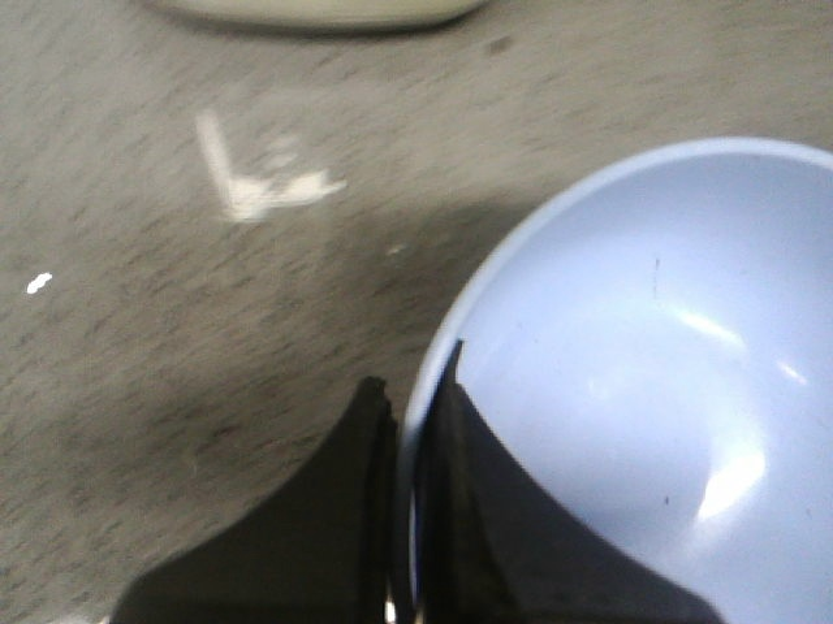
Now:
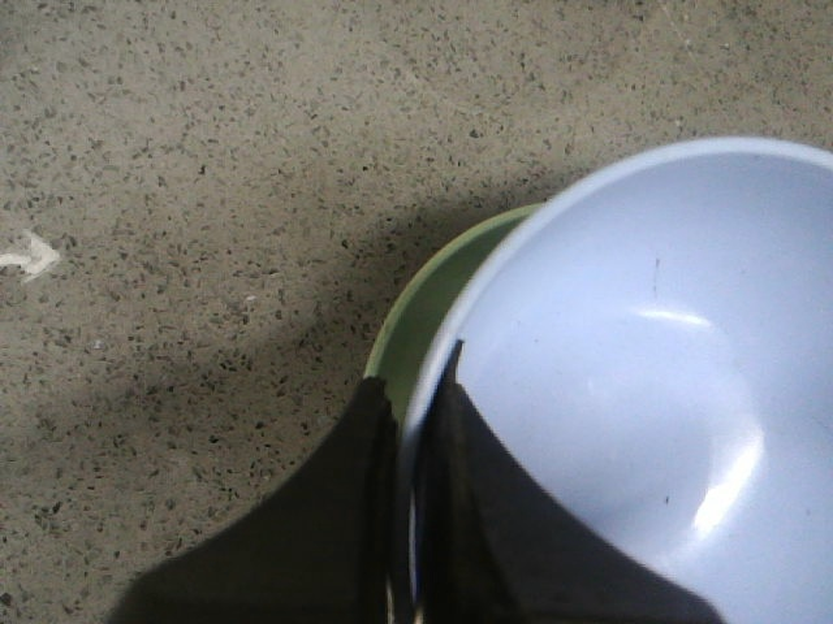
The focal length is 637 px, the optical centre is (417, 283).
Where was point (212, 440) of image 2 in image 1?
hidden
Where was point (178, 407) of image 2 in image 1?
hidden
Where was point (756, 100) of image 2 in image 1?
out of view
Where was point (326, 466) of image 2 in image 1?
on the gripper
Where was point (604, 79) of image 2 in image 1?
out of view
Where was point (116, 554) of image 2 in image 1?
hidden
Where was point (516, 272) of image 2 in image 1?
moved
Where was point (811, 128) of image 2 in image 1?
out of view
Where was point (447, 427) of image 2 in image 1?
on the gripper
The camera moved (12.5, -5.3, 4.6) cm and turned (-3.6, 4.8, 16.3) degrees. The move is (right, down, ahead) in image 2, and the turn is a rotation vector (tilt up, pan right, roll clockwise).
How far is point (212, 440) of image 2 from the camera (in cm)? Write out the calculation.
Same point in image 1: hidden, so can't triangulate
Depth by eye: about 19.6 cm
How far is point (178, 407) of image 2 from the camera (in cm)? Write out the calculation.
Same point in image 1: hidden, so can't triangulate
Depth by eye: about 19.6 cm
